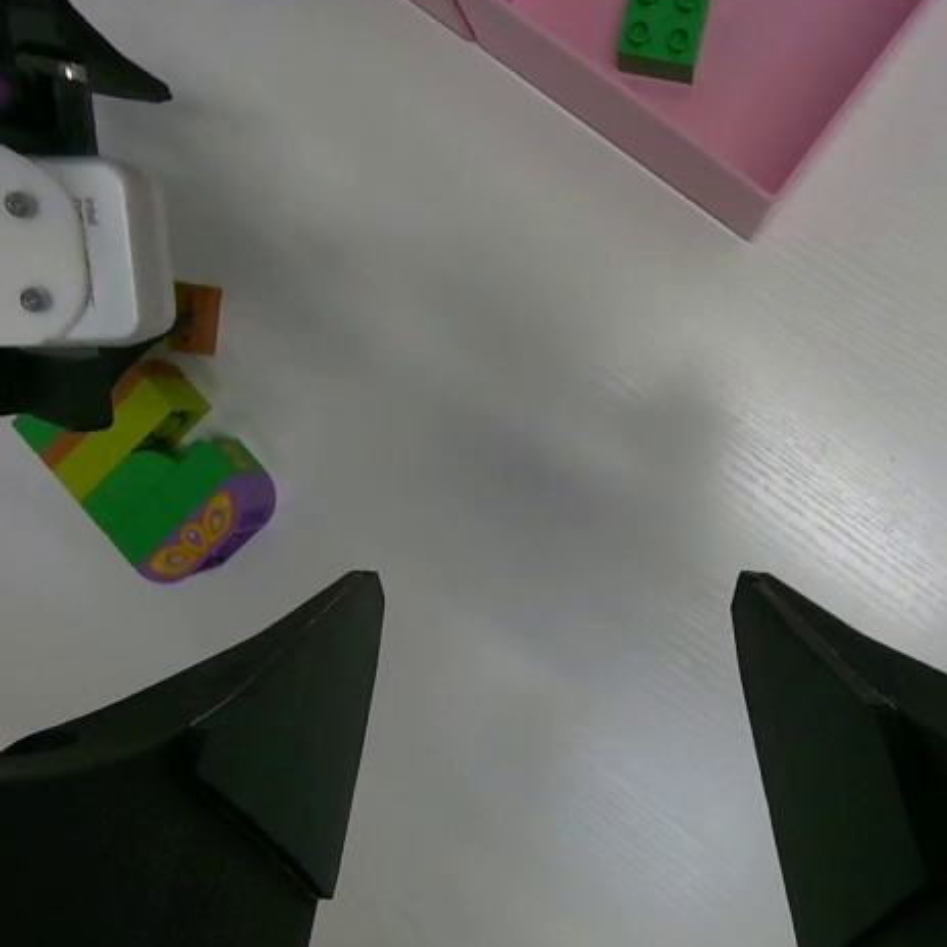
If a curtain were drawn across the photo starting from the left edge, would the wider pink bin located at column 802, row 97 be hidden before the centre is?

no

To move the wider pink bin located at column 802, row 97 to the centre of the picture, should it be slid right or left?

left

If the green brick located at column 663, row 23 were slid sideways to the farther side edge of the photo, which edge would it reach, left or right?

left

